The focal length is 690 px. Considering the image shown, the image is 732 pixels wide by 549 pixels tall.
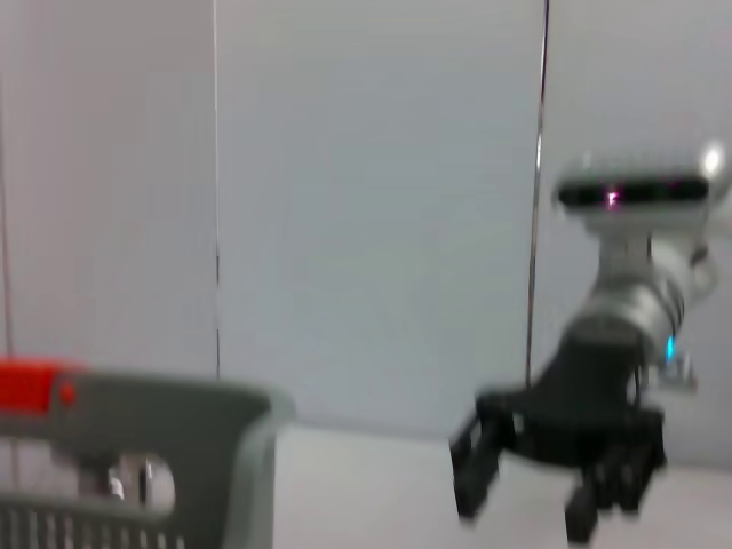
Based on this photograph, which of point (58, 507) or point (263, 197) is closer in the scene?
point (58, 507)

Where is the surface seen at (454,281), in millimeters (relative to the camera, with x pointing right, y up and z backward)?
(114, -3, -825)

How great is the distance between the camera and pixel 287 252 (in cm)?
87.1

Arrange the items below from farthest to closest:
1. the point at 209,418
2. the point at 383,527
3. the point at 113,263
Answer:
the point at 113,263 > the point at 383,527 > the point at 209,418

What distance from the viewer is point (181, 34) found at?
85.9 centimetres

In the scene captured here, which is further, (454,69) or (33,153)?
(33,153)

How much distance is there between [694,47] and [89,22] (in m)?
0.713

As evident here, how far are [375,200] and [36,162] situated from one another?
46.1 cm

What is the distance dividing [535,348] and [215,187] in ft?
1.438

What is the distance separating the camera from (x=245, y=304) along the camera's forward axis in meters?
0.891

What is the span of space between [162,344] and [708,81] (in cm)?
71.3

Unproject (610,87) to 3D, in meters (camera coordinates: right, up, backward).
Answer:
(0.273, 0.208, -0.764)

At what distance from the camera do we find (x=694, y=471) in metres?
0.756

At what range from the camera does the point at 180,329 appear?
2.983ft

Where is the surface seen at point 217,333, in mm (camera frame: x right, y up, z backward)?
(-182, -70, -901)

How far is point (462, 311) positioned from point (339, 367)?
17.0cm

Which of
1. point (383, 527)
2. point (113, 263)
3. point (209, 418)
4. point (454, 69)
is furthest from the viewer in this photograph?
point (113, 263)

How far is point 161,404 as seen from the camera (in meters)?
0.319

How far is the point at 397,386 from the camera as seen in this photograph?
2.798 ft

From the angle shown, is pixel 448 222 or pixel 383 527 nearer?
pixel 383 527

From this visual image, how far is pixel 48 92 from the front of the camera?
0.916 m

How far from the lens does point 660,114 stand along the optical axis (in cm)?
75.5

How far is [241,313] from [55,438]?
557mm
